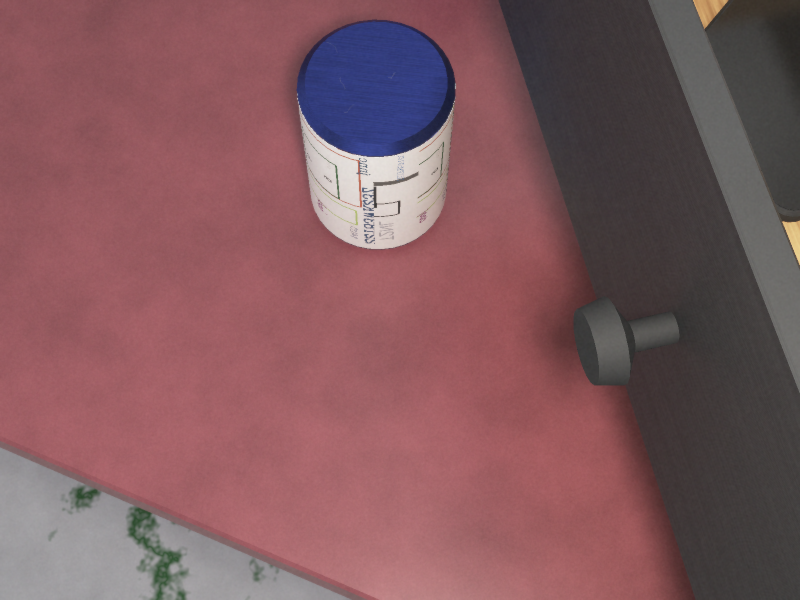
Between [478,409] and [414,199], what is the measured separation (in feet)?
0.366

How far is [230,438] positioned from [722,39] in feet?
0.988

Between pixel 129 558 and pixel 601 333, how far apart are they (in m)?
1.197

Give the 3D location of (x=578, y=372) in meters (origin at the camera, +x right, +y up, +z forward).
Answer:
(0.092, -0.037, 0.606)

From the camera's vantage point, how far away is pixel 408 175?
1.826ft

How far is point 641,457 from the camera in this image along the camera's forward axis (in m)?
0.590

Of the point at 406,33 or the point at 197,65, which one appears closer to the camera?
the point at 406,33

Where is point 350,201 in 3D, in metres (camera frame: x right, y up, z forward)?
(-0.024, 0.049, 0.580)

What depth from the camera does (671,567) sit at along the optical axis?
1.868 ft

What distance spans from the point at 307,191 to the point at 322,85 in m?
0.111

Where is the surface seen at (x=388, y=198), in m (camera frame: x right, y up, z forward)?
(-0.006, 0.049, 0.573)

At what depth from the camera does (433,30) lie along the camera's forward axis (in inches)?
26.96

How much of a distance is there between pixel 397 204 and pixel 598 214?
0.594 feet

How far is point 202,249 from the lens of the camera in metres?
0.631

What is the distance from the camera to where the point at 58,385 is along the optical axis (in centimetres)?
60.2

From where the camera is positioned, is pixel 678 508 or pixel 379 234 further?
pixel 379 234

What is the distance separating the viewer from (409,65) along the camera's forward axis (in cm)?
54.6

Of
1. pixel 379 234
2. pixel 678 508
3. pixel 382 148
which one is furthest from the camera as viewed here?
pixel 379 234

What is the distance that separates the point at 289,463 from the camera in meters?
0.587

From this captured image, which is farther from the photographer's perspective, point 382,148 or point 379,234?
point 379,234

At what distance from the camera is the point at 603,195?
0.404m

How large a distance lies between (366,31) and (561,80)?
6.13 inches

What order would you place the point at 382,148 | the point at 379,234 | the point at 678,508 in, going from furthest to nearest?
the point at 379,234
the point at 382,148
the point at 678,508
